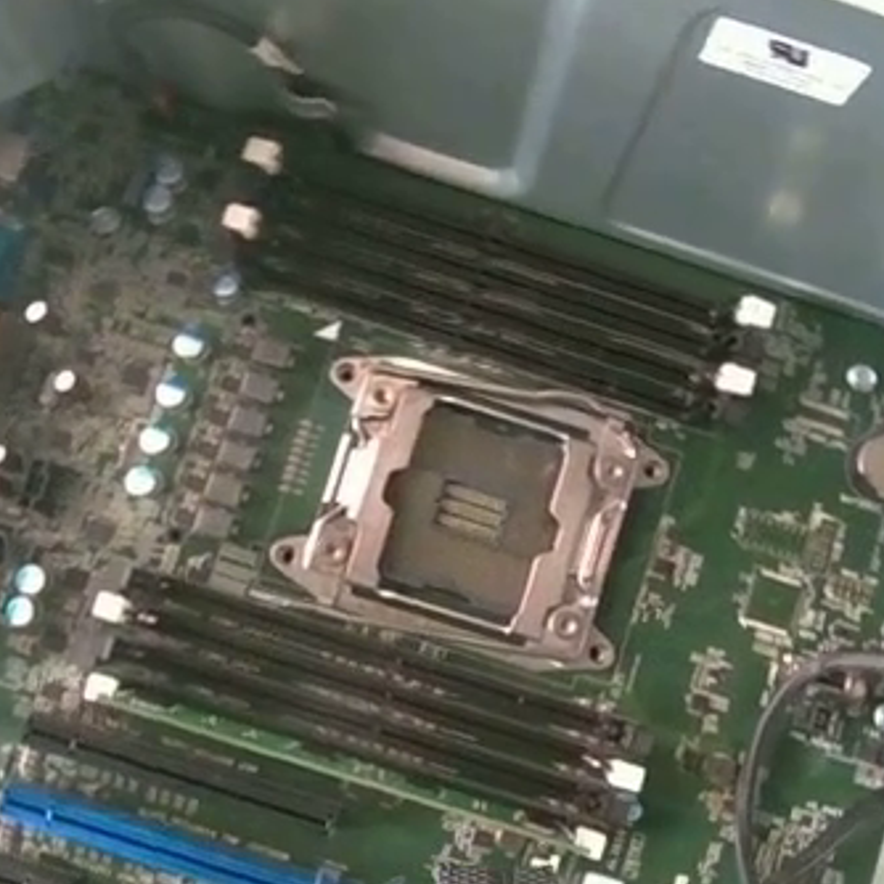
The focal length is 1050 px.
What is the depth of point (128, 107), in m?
0.313
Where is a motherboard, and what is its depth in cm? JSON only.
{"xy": [395, 522], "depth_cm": 30.2}
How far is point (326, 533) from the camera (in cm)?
29.9
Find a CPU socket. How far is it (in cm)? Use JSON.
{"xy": [472, 509], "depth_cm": 30.4}
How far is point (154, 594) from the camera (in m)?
0.294
